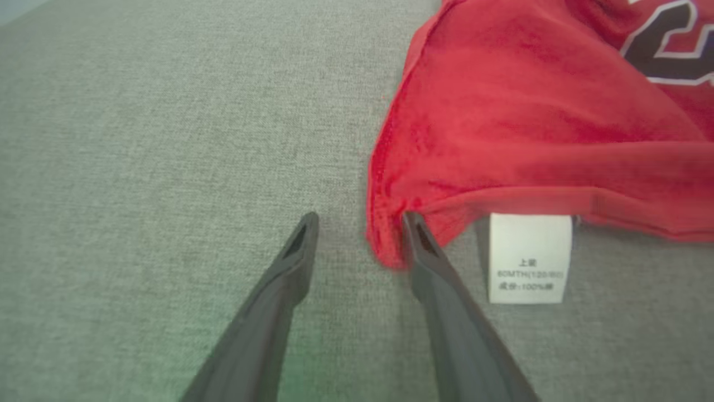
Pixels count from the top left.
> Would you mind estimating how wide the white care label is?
The white care label is roughly 0.030 metres across.
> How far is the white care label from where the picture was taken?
The camera is separated from the white care label by 0.101 metres.
